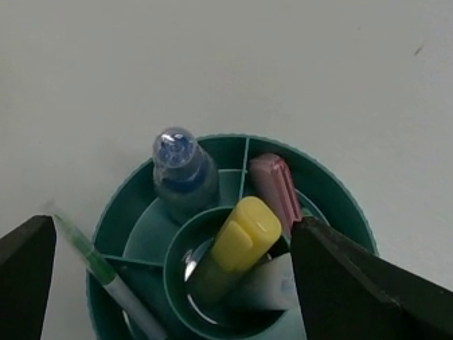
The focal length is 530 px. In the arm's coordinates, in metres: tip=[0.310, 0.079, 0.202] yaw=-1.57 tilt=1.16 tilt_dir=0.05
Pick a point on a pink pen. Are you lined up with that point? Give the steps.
Pink pen: at (269, 170)
Where the gripper would land if lowered straight down: (201, 267)
Offset right in the image ≈ 0.037 m
Offset up in the image ≈ 0.053 m
Image right, in the arm's axes = (cos(yaw), sin(yaw)) = (cos(-1.57), sin(-1.57)) = (0.001, -1.000)
Image up, in the arm's axes = (-sin(yaw), cos(yaw)) = (1.000, 0.001)
Move = offset right × image right + offset up × image up = 0.037 × (0.001, -1.000) + 0.053 × (1.000, 0.001) = (0.053, -0.037) m
New position = tip + move = (0.310, 0.079) + (0.053, -0.037) = (0.363, 0.042) m
Distance to move = √(0.053² + (-0.037)²) = 0.065 m
Lined up (within 0.02 m)? 0.065 ≥ 0.02, so no
